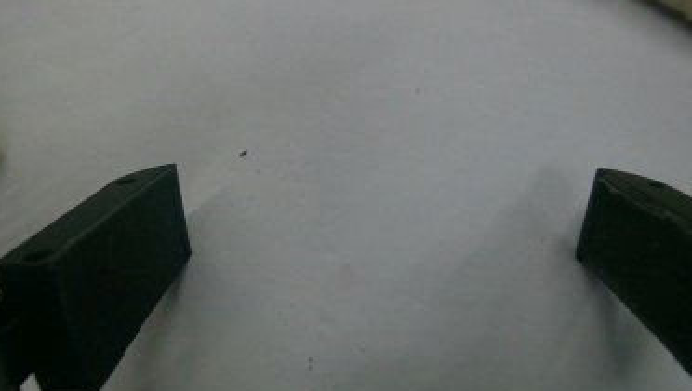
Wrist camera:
depth order pixel <681, 235> vs pixel <635, 30> - farther	pixel <635, 30>
measured depth of pixel <142, 19> (meters)	0.125
distance from camera to pixel <75, 170> (meters)	0.105
3D distance between pixel <216, 222> and pixel <75, 170> (meters)	0.041
pixel <218, 218> depth (meters)	0.099
distance camera to pixel <216, 222> (meters)	0.099
depth to pixel <73, 224> (meters)	0.062
